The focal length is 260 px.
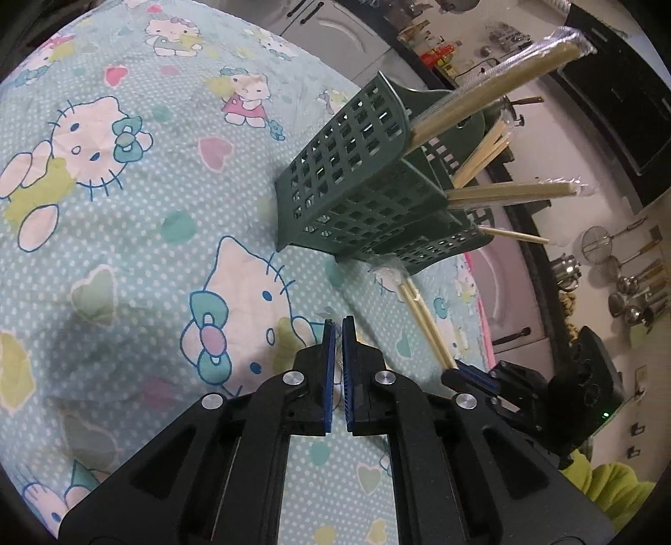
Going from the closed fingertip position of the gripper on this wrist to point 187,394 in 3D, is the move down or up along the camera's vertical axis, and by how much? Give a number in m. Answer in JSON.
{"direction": "down", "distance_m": 0.028}

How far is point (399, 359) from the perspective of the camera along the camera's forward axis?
0.227 meters

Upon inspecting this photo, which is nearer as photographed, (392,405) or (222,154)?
(392,405)

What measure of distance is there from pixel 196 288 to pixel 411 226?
0.162 metres

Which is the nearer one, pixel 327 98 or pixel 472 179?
pixel 472 179

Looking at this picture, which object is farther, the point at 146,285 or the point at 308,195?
the point at 308,195

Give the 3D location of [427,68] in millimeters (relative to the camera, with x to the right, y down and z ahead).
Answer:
(338, -721, 691)

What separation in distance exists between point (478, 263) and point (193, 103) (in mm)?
664

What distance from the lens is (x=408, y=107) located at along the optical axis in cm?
15.8

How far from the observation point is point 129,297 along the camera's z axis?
9.8 cm

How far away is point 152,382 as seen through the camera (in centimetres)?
9.2

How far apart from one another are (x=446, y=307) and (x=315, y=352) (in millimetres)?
286

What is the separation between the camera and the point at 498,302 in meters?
0.546

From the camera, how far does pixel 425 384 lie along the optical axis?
24.3 centimetres

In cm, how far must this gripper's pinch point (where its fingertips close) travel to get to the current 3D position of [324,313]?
5.7

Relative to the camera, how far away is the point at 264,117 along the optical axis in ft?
0.728

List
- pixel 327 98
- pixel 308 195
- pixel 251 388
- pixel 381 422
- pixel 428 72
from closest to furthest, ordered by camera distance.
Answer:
1. pixel 381 422
2. pixel 251 388
3. pixel 308 195
4. pixel 327 98
5. pixel 428 72

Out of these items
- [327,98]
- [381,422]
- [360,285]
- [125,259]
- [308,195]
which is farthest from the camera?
[327,98]

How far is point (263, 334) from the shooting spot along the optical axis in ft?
0.480

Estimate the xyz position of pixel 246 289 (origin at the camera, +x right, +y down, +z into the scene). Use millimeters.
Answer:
(-53, 14, 150)

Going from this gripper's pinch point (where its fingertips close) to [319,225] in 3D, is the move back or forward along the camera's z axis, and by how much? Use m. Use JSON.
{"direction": "forward", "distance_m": 0.039}

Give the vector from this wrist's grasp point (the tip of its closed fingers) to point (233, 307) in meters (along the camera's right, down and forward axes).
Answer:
(-0.058, -0.011, 0.009)

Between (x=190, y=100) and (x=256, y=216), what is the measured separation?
0.423 ft

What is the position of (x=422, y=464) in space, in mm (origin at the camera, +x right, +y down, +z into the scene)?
(20, 45, 44)

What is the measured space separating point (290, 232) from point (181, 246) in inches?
2.93

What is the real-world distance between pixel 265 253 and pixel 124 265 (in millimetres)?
93

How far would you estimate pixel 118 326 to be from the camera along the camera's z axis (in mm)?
89
